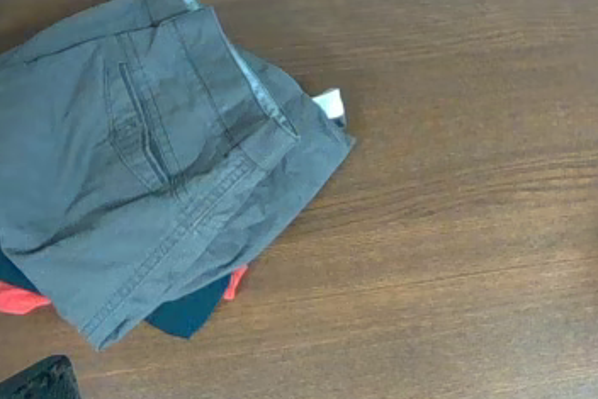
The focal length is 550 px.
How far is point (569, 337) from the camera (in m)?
0.498
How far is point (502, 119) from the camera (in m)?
0.565
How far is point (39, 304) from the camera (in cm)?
47.9
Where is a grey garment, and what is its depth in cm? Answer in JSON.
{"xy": [140, 150], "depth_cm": 44.0}
